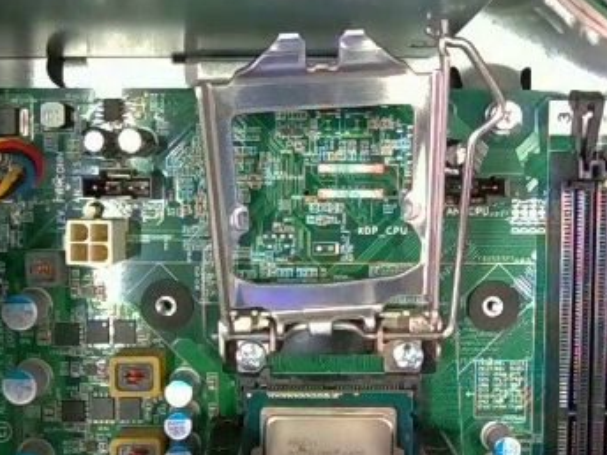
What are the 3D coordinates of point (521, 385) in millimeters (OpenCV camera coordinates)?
(51, 37, 163)

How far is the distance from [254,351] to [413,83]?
0.229 feet

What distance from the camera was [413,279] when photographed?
155 millimetres

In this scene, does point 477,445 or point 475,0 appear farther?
point 477,445

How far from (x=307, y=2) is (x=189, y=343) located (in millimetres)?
82

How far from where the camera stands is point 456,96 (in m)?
0.160

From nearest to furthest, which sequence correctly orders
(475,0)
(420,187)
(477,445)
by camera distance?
(475,0) → (420,187) → (477,445)

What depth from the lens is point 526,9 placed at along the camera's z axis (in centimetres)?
16.9

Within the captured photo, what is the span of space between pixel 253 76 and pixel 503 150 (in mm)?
64

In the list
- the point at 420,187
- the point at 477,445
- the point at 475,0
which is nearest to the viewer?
the point at 475,0

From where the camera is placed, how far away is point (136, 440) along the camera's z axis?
155 mm

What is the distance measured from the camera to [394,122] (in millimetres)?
160

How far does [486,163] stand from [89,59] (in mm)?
97

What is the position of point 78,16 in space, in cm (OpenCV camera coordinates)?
(-4.2, -3.9, 12.9)

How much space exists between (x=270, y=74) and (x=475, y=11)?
0.039m

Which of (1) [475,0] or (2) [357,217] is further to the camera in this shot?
(2) [357,217]

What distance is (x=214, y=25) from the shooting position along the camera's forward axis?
13.6 centimetres

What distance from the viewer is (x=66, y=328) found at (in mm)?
161

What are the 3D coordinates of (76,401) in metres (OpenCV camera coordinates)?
(-0.053, 0.040, 0.162)

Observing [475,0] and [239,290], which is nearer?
[475,0]

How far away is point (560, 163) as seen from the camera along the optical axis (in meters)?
0.160

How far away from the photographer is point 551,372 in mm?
162
